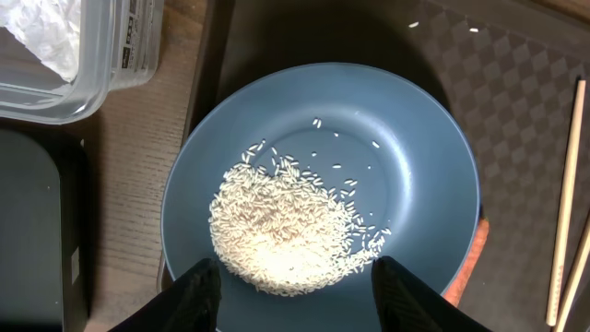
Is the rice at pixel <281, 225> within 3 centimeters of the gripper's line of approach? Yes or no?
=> No.
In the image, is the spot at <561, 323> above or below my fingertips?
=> Below.
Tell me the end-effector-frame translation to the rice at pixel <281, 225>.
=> Left 1.1 centimeters; down 6.7 centimeters; forward 11.2 centimeters.
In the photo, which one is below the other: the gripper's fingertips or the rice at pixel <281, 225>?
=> The gripper's fingertips.
